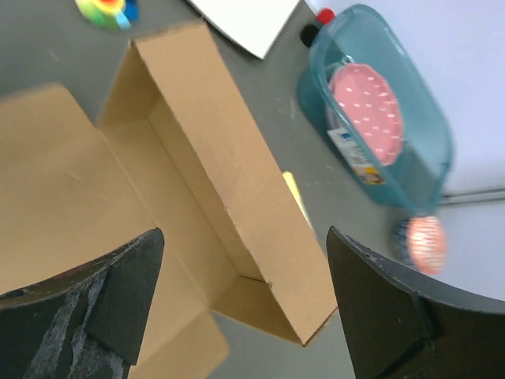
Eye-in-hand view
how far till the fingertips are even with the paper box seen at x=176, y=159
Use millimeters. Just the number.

199

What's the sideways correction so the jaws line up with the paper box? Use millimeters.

91 to the left

